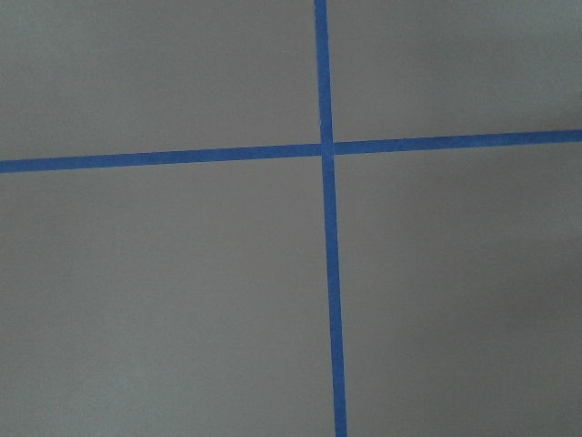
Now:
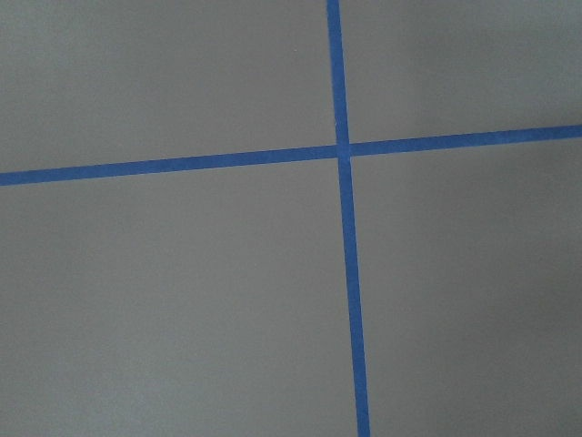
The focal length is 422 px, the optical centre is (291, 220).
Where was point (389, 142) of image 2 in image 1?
[372, 142]
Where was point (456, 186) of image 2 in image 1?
[435, 186]
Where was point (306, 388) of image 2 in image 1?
[285, 377]
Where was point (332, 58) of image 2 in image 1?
[319, 60]
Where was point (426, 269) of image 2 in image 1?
[404, 265]
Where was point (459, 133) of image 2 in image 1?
[439, 135]
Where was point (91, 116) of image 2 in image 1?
[85, 108]
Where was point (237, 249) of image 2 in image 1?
[223, 241]
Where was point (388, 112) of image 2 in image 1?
[371, 113]
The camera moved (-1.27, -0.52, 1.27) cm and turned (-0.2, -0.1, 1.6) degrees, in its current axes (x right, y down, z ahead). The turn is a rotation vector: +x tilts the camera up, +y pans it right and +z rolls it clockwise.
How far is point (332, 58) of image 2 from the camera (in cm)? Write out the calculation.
Match in image 1: (319, 60)
Lens distortion: small
With the camera's turn undone = (319, 60) rotated by (0.2, 0.1, -1.6) degrees = (315, 58)
Shift in x = 315 - 332 = -17 px
Pixels from centre = 315 - 291 = 24 px
Depth = (focal length * move right - pixels from centre * move ahead) / shift = (422 * (-1.27) - 24 * 1.27) / (-17) = (-535.94 - 30.48) / (-17) = -566.42 / (-17) = 33.3 cm
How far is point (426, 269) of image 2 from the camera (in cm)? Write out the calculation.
Match in image 1: (404, 265)
Lens distortion: small
With the camera's turn undone = (404, 265) rotated by (0.2, 0.1, -1.6) degrees = (406, 260)
Shift in x = 406 - 426 = -20 px
Pixels from centre = 406 - 291 = 115 px
Depth = (focal length * move right - pixels from centre * move ahead) / shift = (422 * (-1.27) - 115 * 1.27) / (-20) = (-535.94 - 146.05) / (-20) = -681.99 / (-20) = 34.1 cm
